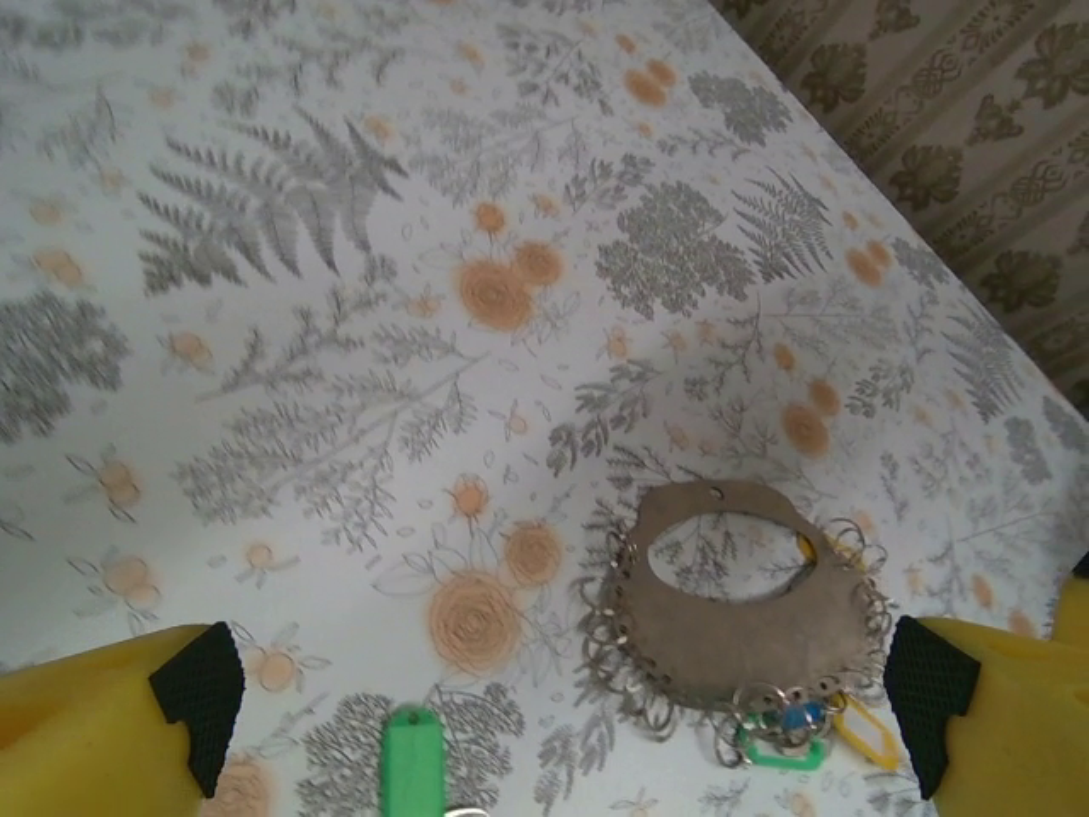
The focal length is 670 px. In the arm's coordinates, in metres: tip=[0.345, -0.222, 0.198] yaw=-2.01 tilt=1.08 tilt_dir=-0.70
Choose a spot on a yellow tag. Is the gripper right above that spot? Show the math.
Yellow tag: at (856, 724)
Where the gripper would land: (340, 759)
Error right in the image ≈ 0.258 m
Error up in the image ≈ 0.024 m
Image right, in the arm's axes = (cos(yaw), sin(yaw)) = (cos(-2.01), sin(-2.01)) = (-0.425, -0.905)
Image up, in the arm's axes = (-sin(yaw), cos(yaw)) = (0.905, -0.425)
Move = error right × image right + error up × image up = 0.258 × (-0.425, -0.905) + 0.024 × (0.905, -0.425) = (-0.088, -0.244) m
Goal = tip + move = (0.345, -0.222) + (-0.088, -0.244) = (0.257, -0.466) m
Length of the move = √((-0.088)² + (-0.244)²) = 0.259 m
Lined up (within 0.02 m)? 0.259 ≥ 0.02, so no
